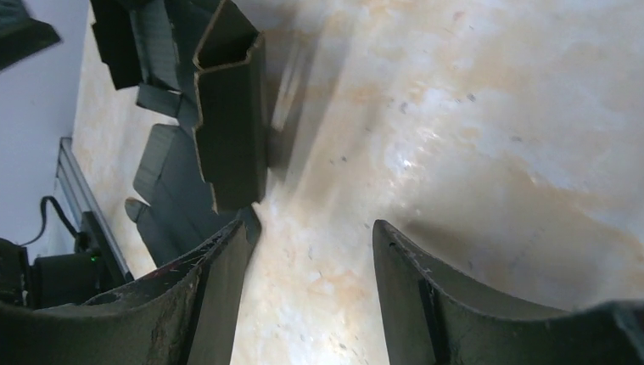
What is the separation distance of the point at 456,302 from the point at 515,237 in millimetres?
65

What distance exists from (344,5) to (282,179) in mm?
95

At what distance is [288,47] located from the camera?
0.666ft

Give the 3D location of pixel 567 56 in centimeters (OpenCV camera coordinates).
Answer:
(7.5, -3.9, 11.1)

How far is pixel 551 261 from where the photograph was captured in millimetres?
115

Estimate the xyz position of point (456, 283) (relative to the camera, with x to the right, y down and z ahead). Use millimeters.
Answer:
(31, 23, 85)

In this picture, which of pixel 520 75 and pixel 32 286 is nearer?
pixel 520 75

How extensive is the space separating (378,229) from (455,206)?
0.030m

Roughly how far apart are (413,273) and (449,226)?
0.054 m

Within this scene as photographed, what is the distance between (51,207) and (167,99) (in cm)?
50.3

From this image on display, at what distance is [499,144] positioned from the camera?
0.126 m

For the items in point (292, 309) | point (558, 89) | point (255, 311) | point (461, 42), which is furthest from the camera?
point (255, 311)

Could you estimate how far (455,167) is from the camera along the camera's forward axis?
0.449 ft

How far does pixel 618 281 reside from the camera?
104 millimetres

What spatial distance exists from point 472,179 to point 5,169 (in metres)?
0.713

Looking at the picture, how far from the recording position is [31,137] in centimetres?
57.7

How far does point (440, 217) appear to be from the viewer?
0.141m

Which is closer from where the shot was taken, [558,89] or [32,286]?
[558,89]

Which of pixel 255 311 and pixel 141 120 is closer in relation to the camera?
pixel 255 311

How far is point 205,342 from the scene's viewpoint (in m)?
0.091

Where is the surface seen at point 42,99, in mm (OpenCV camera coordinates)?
(-433, -128, 558)

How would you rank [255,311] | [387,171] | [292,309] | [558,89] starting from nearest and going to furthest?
[558,89]
[387,171]
[292,309]
[255,311]

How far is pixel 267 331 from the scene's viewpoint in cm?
21.8
